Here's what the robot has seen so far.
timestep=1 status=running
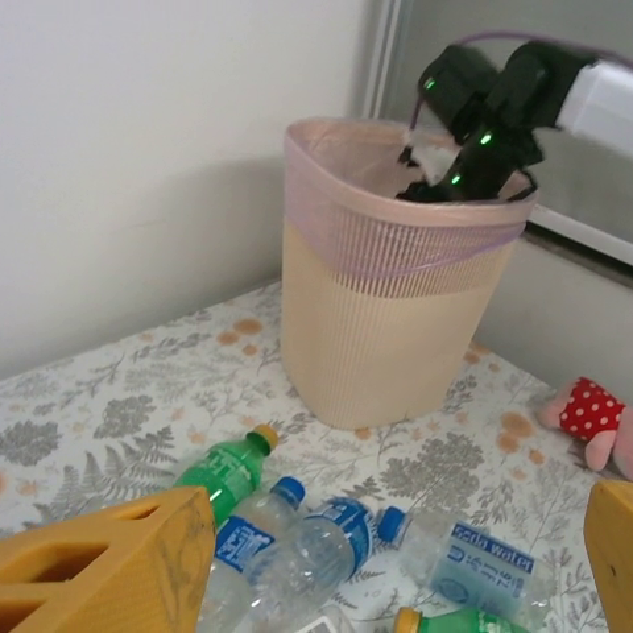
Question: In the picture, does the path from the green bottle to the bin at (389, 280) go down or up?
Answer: up

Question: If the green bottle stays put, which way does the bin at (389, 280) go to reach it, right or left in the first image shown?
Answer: left

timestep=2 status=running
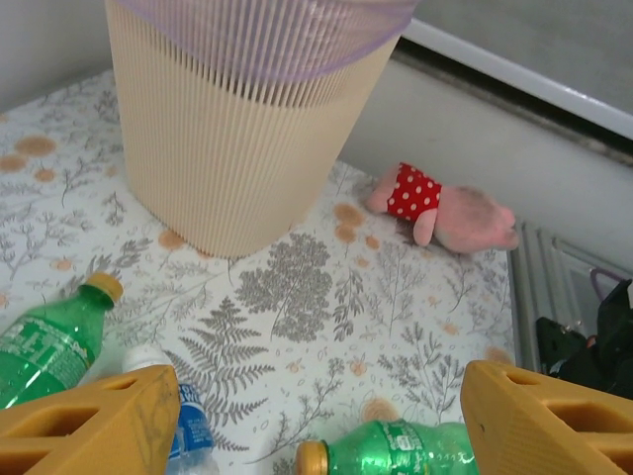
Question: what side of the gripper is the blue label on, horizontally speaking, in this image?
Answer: left

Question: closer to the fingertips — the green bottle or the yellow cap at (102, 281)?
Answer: green bottle

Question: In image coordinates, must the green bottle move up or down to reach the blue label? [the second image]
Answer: down

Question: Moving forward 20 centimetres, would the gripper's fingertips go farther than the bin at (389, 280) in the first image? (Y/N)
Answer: N.

